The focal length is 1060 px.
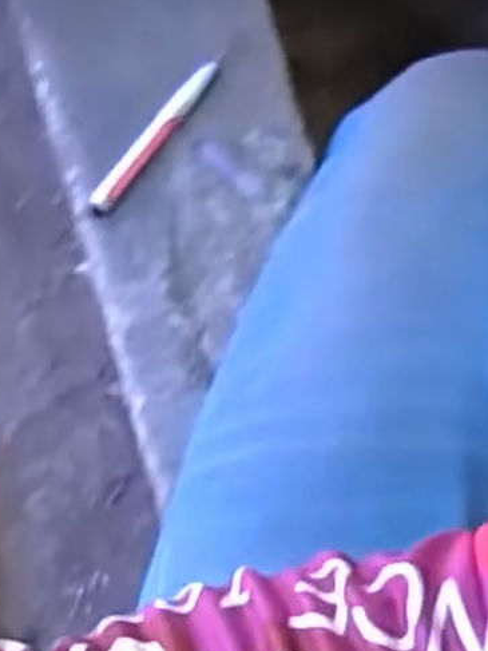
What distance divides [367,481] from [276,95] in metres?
0.260

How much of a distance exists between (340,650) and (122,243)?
1.206 ft

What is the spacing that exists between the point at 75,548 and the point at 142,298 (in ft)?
0.613

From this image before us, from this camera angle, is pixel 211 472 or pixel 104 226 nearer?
pixel 211 472

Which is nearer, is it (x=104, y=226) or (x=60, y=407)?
(x=104, y=226)

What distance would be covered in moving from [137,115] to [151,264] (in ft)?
0.286

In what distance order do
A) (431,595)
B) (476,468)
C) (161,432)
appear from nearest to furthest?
(431,595) < (476,468) < (161,432)

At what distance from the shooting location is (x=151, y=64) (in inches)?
24.09

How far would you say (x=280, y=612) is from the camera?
28.4 cm

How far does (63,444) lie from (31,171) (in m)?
0.184

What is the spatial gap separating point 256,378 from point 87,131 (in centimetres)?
20.8

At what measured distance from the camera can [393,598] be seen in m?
0.276

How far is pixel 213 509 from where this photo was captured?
463 mm

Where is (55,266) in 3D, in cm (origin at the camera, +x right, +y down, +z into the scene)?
(-12.6, -3.9, 70.2)

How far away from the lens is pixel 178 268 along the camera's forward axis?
596mm

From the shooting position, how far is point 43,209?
0.705 meters

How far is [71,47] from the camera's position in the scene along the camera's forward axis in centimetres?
61.9

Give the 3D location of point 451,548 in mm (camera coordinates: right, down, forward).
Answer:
(55, 59, 283)

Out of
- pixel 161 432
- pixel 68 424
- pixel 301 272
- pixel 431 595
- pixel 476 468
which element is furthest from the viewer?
pixel 68 424

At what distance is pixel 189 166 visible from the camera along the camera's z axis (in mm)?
604

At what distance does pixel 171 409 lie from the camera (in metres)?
0.588

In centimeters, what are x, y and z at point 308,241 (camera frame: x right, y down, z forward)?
(3.1, -4.1, 51.5)
